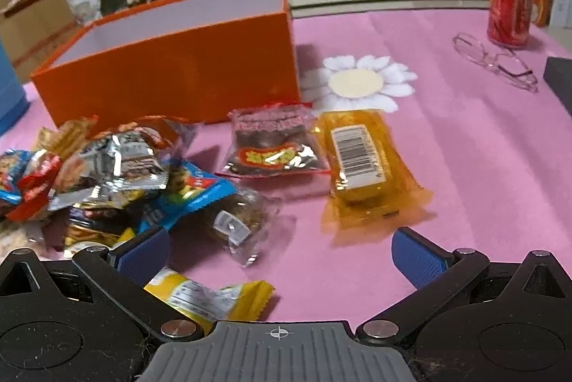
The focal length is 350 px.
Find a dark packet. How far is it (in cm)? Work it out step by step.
Position in the image: (271, 145)
Edges: (232, 145), (313, 137)
Size in the image = √((313 − 232)² + (145 − 137)²) = 81 px
True size ≈ 6.4 cm
Depth = focal length × true size ÷ size in the image = 350 × 6.4 ÷ 81 = 27.7 cm
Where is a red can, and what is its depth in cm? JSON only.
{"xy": [509, 6], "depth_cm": 36.3}
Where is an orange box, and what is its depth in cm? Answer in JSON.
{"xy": [175, 66], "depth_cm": 30.3}
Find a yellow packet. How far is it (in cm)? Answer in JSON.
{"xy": [202, 297], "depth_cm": 16.8}
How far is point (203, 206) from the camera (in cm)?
22.2
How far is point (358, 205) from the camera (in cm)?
22.5
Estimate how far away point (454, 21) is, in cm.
48.6
